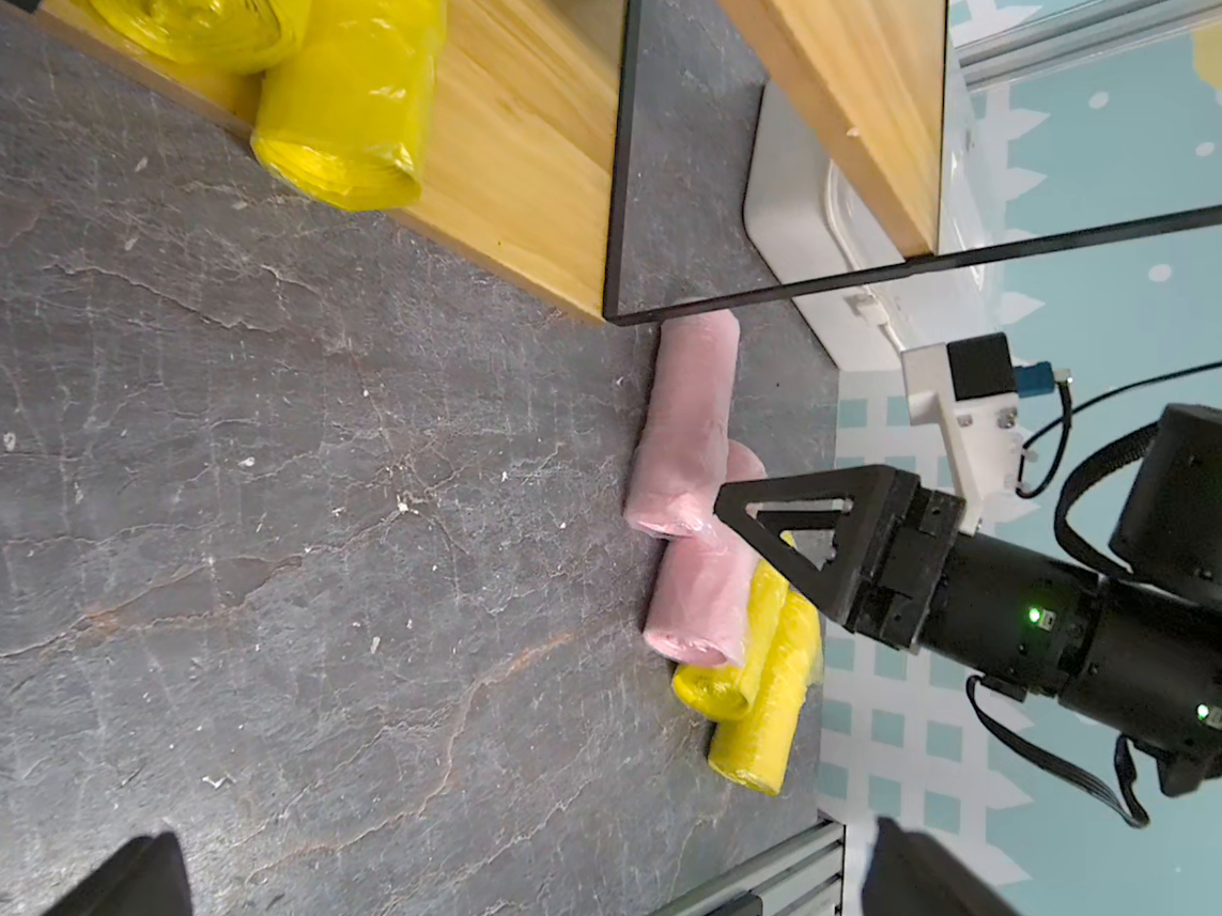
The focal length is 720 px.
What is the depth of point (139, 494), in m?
0.225
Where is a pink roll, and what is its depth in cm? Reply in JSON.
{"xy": [681, 453], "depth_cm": 40.8}
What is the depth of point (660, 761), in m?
0.451
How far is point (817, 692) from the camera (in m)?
0.654
